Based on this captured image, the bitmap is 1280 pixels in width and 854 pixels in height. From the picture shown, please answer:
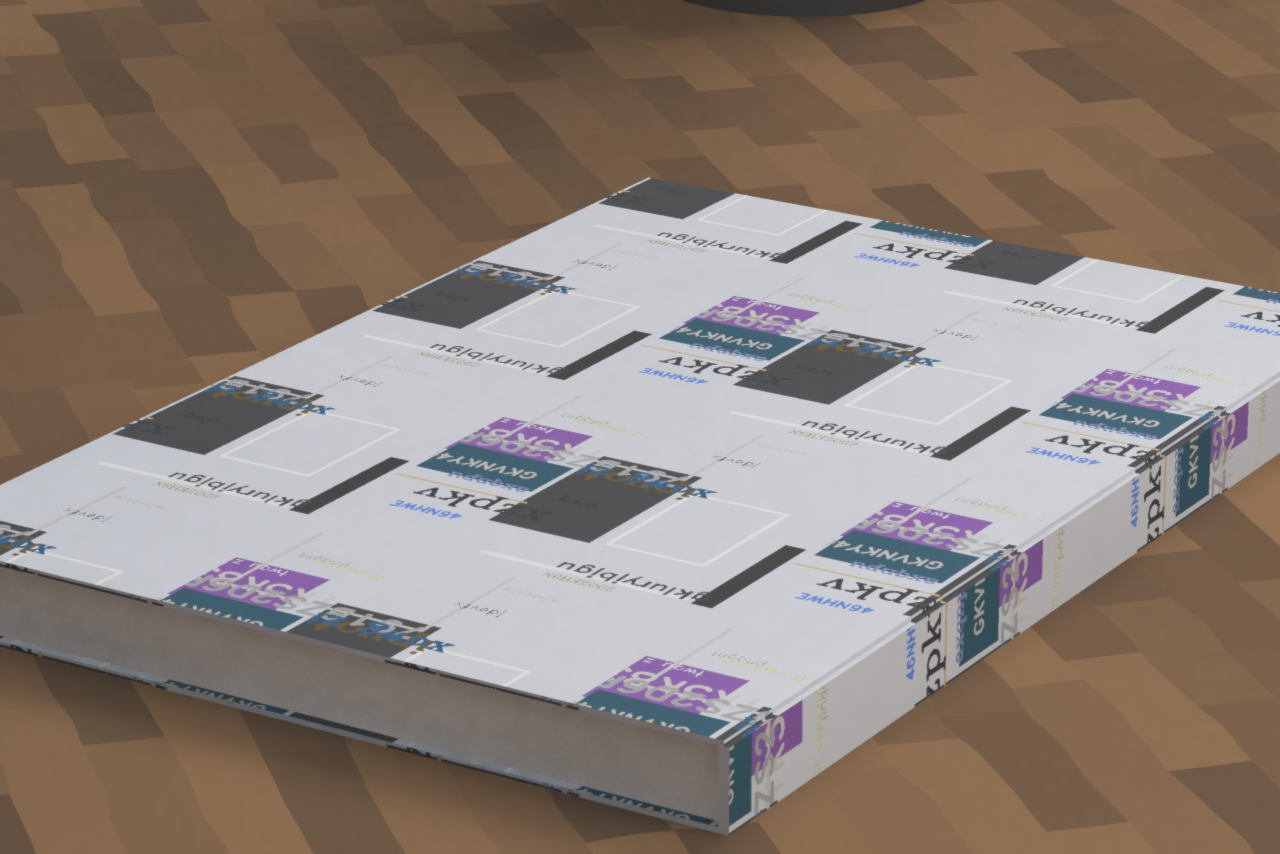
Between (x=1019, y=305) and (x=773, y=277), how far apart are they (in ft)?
0.166

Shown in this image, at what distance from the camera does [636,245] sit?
982 millimetres

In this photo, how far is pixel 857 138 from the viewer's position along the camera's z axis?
1108mm

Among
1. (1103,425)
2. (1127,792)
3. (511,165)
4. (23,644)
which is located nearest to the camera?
(1127,792)

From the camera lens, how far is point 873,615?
79.7 cm

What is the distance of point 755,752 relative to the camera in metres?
0.756

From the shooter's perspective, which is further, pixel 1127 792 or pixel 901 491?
pixel 901 491

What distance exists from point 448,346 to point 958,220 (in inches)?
6.57

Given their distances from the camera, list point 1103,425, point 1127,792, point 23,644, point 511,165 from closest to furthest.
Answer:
point 1127,792 → point 23,644 → point 1103,425 → point 511,165

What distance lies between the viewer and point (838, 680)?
77.6cm

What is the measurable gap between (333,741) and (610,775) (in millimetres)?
51

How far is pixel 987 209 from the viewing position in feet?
3.468

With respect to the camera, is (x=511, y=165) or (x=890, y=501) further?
(x=511, y=165)

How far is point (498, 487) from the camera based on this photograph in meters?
0.853

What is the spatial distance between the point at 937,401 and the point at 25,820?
0.697ft

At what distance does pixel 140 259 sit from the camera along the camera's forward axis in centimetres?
102.5

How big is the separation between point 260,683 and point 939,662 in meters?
0.112

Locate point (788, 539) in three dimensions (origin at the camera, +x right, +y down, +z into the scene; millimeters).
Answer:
(25, 19, 829)

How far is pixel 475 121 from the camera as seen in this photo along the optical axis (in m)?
1.121

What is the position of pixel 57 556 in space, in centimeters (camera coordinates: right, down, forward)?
(-9.9, 2.2, 82.2)

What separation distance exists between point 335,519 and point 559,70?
1.118 ft

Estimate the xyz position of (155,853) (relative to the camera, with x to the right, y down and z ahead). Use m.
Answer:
(-0.075, 0.066, 0.748)
